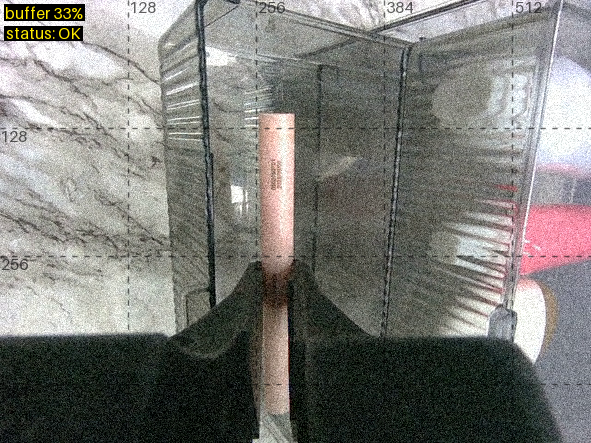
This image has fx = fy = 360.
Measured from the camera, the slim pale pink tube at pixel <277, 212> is 13.4 centimeters away.
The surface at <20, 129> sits 16.3 centimeters from the camera.
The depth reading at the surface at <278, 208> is 13.4 centimeters.
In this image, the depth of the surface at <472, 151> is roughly 11.7 centimeters.
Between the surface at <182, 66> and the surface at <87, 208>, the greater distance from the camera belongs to the surface at <87, 208>.
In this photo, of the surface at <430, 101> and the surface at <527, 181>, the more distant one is the surface at <430, 101>.
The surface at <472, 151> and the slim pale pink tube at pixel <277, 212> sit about 6.9 centimeters from each other.
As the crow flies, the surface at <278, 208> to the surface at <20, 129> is 12.8 centimeters.
